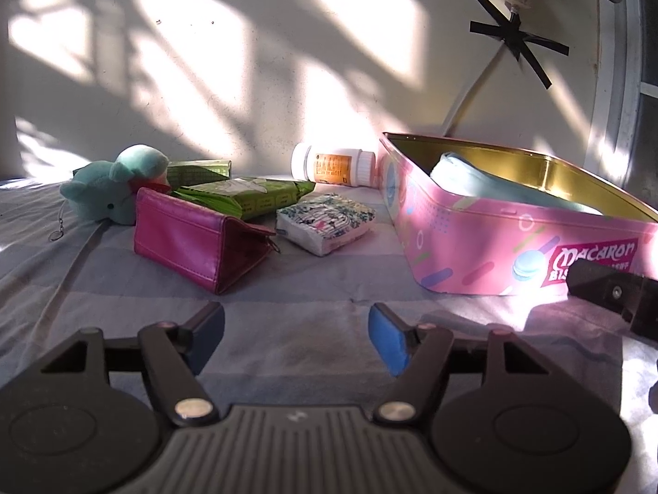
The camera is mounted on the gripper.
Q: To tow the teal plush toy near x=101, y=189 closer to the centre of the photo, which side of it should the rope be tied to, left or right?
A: right
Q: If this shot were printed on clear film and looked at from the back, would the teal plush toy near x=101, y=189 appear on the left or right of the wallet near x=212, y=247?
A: right
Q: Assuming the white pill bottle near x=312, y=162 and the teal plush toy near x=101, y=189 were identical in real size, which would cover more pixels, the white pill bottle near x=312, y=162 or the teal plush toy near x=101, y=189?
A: the teal plush toy
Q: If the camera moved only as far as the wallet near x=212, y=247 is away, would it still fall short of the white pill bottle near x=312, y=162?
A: yes
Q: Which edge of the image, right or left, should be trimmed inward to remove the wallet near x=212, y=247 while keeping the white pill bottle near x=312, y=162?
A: left
